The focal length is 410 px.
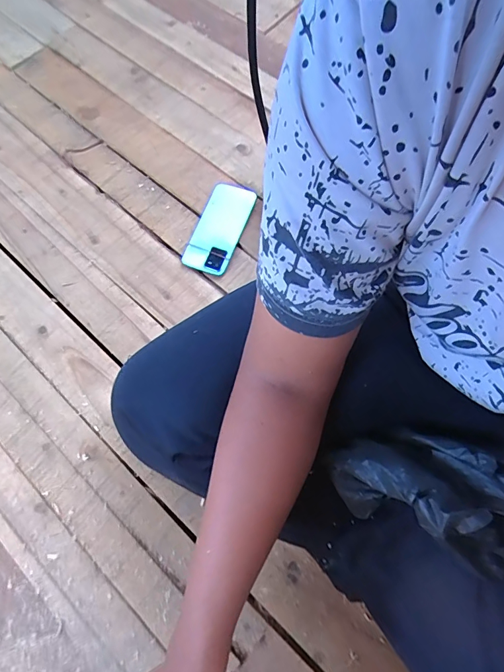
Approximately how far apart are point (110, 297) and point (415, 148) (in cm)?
56.3

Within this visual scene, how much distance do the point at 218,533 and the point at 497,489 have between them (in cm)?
23.9

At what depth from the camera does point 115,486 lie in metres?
0.56

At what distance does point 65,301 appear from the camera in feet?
2.18

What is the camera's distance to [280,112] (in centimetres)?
22.9

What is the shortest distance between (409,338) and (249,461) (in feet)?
0.74

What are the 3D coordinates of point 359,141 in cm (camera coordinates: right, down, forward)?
(5.5, -9.9, 20.8)

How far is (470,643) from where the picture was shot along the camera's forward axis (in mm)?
344

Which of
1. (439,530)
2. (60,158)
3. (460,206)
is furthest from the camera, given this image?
(60,158)

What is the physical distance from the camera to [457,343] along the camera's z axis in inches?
12.58

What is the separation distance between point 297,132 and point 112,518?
20.70 inches

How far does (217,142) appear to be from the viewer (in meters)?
0.77

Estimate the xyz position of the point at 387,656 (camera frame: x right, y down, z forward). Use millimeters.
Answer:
(157, 371, 475)

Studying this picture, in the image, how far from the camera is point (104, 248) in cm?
70.4

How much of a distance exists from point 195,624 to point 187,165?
70.9cm

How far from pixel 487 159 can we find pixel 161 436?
357 mm

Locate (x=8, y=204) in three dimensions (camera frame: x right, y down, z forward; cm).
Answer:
(-45.6, -24.7, 76.8)

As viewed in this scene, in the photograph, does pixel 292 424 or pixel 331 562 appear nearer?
pixel 292 424

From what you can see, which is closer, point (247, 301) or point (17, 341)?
point (247, 301)

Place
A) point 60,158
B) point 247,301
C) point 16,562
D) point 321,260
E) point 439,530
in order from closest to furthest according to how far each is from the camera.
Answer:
point 321,260 → point 439,530 → point 247,301 → point 16,562 → point 60,158

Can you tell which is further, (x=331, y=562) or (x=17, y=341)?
(x=17, y=341)

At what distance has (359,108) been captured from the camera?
195 millimetres

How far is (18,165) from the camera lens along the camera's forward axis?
798mm
